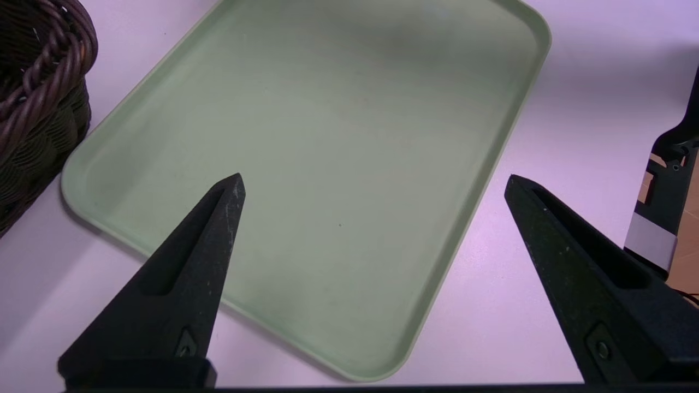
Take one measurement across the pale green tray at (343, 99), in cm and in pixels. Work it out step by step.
Real size ~ 27.6 cm
Edge pixels: (184, 38), (472, 214)
Size in the image = sqrt((472 - 184)**2 + (214 - 38)**2) = 338 px
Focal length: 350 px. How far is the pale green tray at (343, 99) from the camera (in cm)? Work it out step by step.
Depth = focal length * real size / size in the image = 350 * 27.6 / 338 = 28.6 cm
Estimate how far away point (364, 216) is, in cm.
27.7
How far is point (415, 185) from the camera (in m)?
0.292
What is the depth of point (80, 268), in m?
0.234
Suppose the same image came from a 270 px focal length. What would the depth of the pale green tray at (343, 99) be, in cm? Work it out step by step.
Depth = focal length * real size / size in the image = 270 * 27.6 / 338 = 22.0 cm
